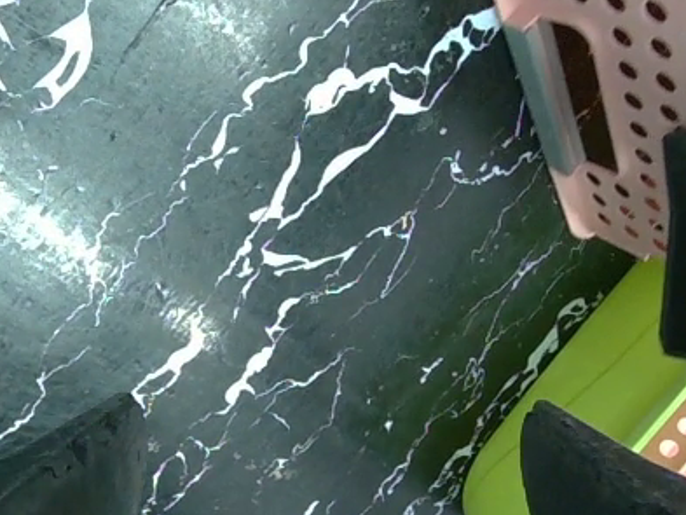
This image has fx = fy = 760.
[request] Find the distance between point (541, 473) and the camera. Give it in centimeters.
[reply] 13.3 centimeters
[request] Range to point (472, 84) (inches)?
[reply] 11.8 inches
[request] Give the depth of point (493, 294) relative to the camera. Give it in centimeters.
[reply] 37.0 centimeters
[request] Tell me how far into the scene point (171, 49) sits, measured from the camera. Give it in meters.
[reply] 0.229 meters
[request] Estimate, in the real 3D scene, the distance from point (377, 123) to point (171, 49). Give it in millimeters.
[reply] 84 millimeters
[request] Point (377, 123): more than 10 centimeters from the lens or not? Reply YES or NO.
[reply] YES
